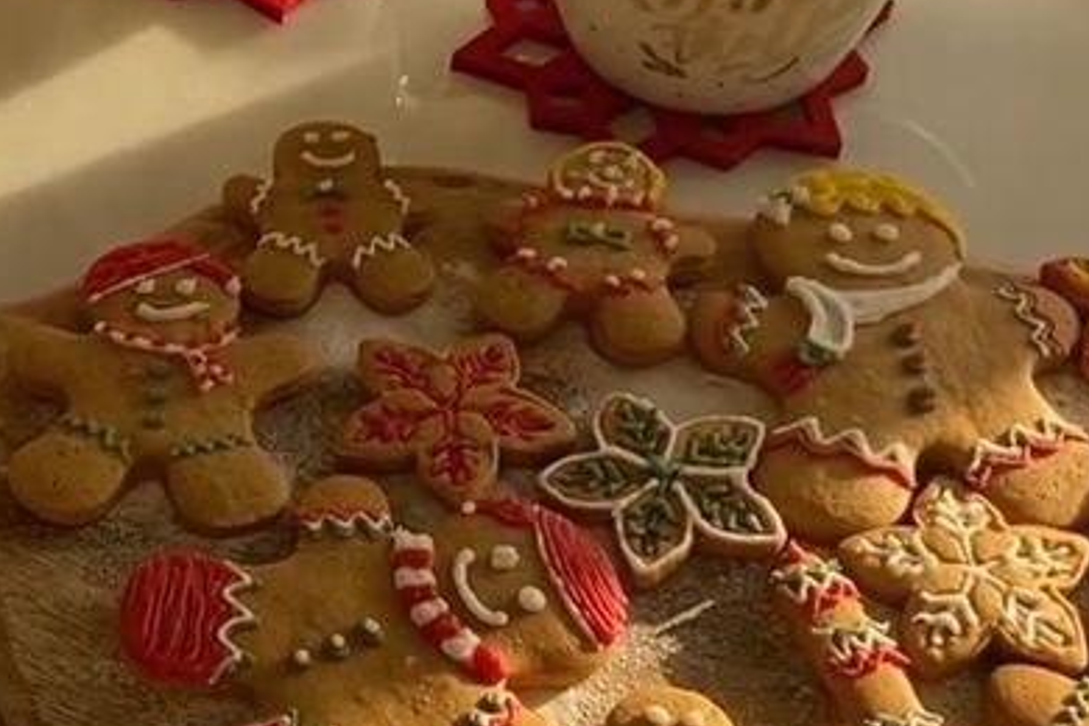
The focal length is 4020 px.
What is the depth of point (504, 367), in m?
0.864
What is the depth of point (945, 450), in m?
0.849
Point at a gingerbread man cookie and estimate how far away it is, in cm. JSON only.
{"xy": [375, 657], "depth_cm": 80.8}
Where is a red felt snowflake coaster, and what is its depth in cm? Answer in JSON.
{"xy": [598, 110], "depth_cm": 95.4}
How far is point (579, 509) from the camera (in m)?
0.836
